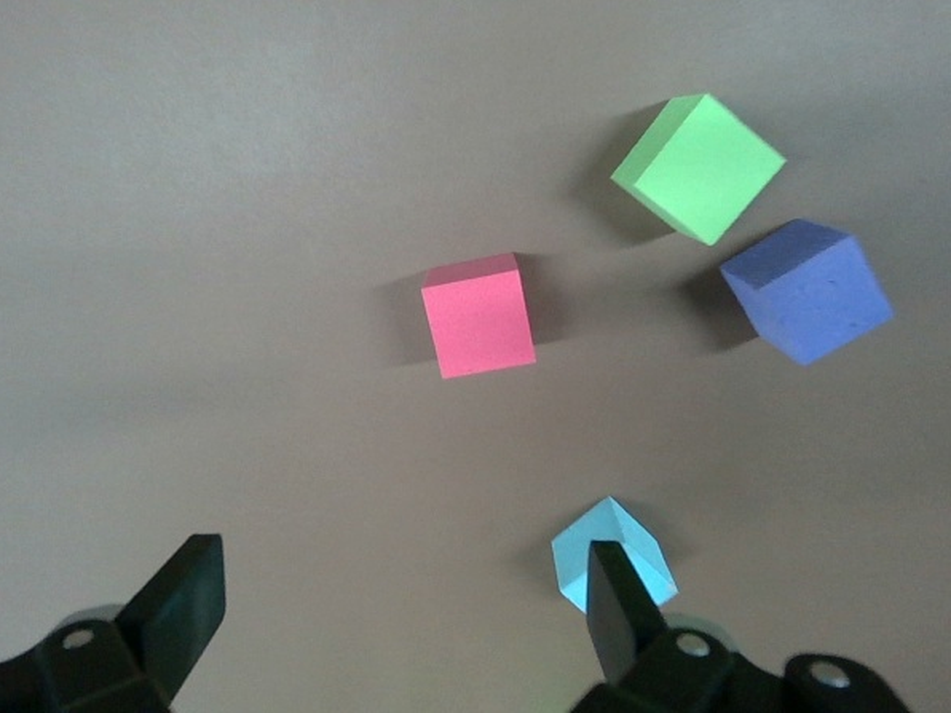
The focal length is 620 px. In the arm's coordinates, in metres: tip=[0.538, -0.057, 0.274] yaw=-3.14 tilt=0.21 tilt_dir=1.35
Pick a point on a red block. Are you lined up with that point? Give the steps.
Red block: at (477, 316)
Where the gripper would land: (444, 333)
Error right in the picture ≈ 0.021 m
Error up in the picture ≈ 0.010 m
Picture right, in the arm's axes = (cos(yaw), sin(yaw)) = (cos(-3.14), sin(-3.14)) = (-1.000, -0.002)
Picture up, in the arm's axes = (-sin(yaw), cos(yaw)) = (0.002, -1.000)
Move = error right × picture right + error up × picture up = 0.021 × (-1.000, -0.002) + 0.010 × (0.002, -1.000) = (-0.021, -0.010) m
New position = tip + move = (0.538, -0.057) + (-0.021, -0.010) = (0.517, -0.067) m
Distance to move = √((-0.021)² + (-0.010)²) = 0.023 m
Lined up (within 0.02 m)? 0.023 ≥ 0.02, so no
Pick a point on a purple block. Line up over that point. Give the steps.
Purple block: at (809, 291)
Where the gripper would land: (444, 333)
Error right in the picture ≈ 0.218 m
Error up in the picture ≈ 0.024 m
Picture right, in the arm's axes = (cos(yaw), sin(yaw)) = (cos(-3.14), sin(-3.14)) = (-1.000, -0.002)
Picture up, in the arm's axes = (-sin(yaw), cos(yaw)) = (0.002, -1.000)
Move = error right × picture right + error up × picture up = 0.218 × (-1.000, -0.002) + 0.024 × (0.002, -1.000) = (-0.218, -0.024) m
New position = tip + move = (0.538, -0.057) + (-0.218, -0.024) = (0.320, -0.081) m
Distance to move = √((-0.218)² + (-0.024)²) = 0.219 m
Lined up before moving (within 0.02 m)? 0.219 ≥ 0.02, so no
